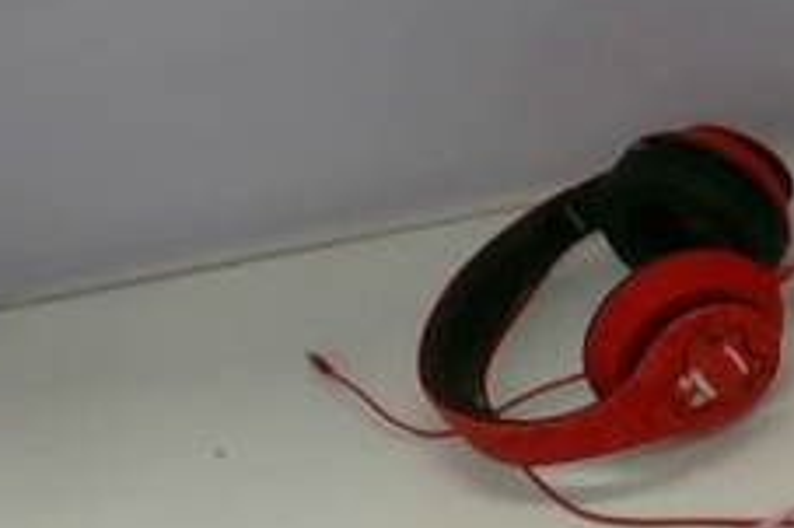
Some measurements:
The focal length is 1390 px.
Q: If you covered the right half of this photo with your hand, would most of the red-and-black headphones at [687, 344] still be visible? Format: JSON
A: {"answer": "no"}
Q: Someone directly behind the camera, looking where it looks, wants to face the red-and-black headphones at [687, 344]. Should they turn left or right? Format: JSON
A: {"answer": "right"}
